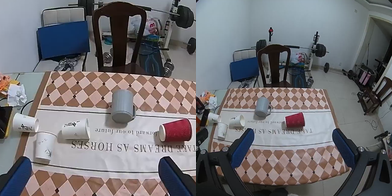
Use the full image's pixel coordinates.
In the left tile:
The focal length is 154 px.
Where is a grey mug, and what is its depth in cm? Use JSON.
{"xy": [122, 106], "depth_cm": 53.4}
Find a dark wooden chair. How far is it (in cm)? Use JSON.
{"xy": [119, 37], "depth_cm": 108.1}
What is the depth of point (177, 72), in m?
1.830
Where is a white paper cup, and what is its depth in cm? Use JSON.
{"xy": [76, 128], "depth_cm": 50.8}
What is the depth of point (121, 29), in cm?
103.3
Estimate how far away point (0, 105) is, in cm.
65.4
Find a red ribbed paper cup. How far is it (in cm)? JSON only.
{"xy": [176, 129], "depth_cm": 48.2}
